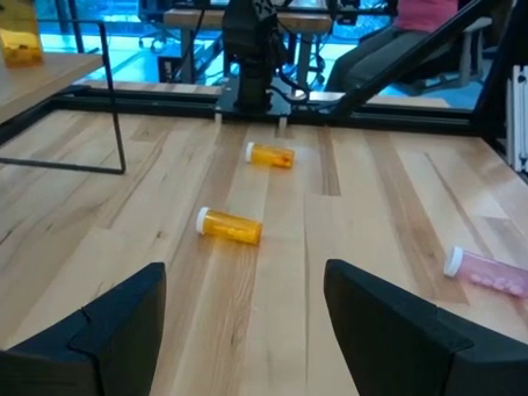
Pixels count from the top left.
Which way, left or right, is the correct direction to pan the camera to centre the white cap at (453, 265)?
Right.

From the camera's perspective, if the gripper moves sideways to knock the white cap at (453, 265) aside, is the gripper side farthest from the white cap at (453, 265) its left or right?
Left.

